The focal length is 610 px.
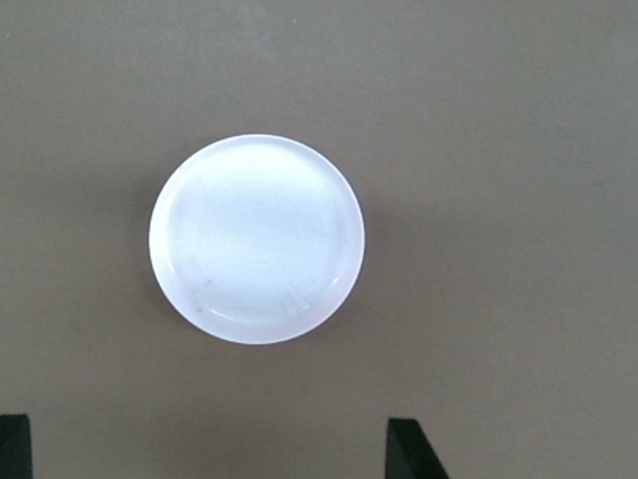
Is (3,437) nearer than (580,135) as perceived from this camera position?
Yes

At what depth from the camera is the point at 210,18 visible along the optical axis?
49.1cm

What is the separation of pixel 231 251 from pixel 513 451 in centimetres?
33.2

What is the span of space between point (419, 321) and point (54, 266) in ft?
1.09

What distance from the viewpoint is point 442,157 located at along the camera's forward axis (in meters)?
0.54

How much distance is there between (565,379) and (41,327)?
48.6 cm

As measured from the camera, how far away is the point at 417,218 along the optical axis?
54.8cm

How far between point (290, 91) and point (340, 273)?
0.534ft

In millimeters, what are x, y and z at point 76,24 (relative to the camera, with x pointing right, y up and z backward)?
(-202, 180, -479)

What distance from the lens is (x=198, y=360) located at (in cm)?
55.4

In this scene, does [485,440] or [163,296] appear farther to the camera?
[485,440]

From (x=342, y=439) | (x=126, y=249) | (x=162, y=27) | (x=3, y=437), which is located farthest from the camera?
(x=342, y=439)

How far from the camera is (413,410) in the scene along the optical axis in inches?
23.07

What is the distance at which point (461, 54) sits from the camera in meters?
0.52

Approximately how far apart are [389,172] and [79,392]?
34.7 centimetres

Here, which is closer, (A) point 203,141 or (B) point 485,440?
(A) point 203,141

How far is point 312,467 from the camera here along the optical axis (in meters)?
0.59

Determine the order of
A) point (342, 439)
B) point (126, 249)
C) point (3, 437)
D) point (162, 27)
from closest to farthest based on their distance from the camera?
point (3, 437) → point (162, 27) → point (126, 249) → point (342, 439)

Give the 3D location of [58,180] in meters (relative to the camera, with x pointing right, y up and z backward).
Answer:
(-0.226, 0.051, -0.505)

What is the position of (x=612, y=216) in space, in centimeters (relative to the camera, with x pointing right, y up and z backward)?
(26.0, 2.1, -56.9)

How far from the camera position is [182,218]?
51.5cm

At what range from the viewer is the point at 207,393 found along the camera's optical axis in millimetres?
561

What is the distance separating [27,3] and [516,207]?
1.493 ft
